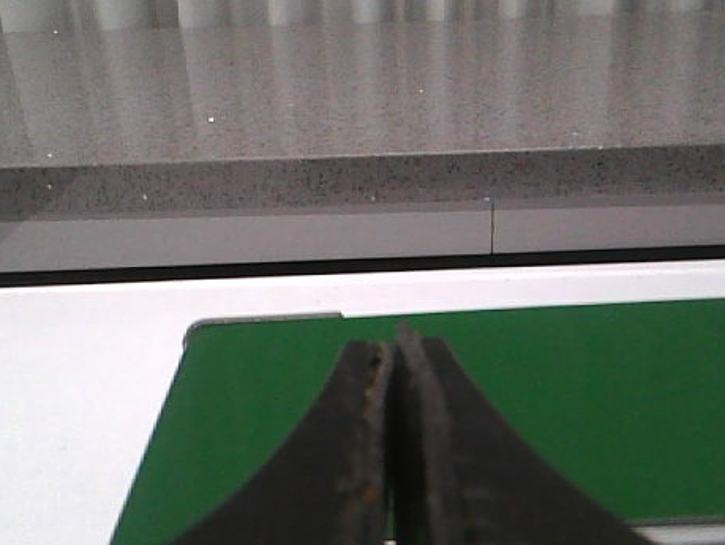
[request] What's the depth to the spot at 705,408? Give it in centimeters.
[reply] 31.9 cm
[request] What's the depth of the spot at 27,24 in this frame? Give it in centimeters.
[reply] 109.6 cm
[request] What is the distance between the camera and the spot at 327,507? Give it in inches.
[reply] 2.9 in
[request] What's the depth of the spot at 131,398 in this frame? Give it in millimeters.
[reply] 465 mm
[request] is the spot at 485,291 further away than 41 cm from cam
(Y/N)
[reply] Y
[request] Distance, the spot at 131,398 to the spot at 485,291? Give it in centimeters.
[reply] 24.8 cm
